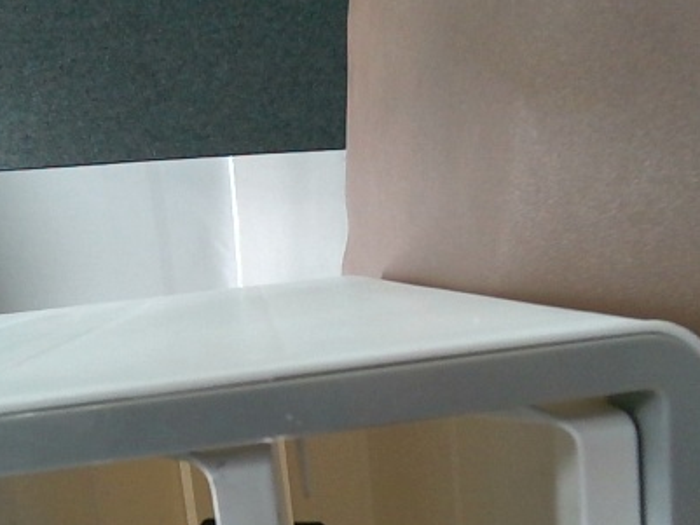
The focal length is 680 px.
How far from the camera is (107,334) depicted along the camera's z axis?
0.23 meters

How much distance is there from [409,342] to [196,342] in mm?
64

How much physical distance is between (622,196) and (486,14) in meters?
0.11

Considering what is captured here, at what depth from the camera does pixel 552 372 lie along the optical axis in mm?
120

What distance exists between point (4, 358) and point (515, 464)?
14.4cm

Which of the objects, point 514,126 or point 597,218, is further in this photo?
point 514,126

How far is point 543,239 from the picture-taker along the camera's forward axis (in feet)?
0.72

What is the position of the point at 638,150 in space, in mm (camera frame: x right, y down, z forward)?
(68, -26, 168)

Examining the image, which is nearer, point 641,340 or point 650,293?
point 641,340

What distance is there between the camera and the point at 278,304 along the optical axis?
261mm

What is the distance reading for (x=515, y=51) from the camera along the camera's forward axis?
234 mm

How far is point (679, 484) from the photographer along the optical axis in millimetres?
128

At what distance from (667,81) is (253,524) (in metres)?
0.13

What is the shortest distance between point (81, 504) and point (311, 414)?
0.12 metres

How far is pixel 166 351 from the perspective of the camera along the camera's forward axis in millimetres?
155

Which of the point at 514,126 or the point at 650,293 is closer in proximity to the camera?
the point at 650,293

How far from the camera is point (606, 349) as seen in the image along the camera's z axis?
123mm

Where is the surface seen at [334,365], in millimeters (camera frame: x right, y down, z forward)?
(-3, 18, 114)

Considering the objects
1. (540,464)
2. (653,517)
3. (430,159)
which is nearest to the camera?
(653,517)

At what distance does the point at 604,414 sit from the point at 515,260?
4.44 inches

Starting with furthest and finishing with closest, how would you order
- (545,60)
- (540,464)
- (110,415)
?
(545,60) → (540,464) → (110,415)

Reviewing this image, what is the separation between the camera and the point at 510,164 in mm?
241

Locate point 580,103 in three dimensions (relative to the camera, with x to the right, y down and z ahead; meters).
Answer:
(0.063, -0.043, 0.194)
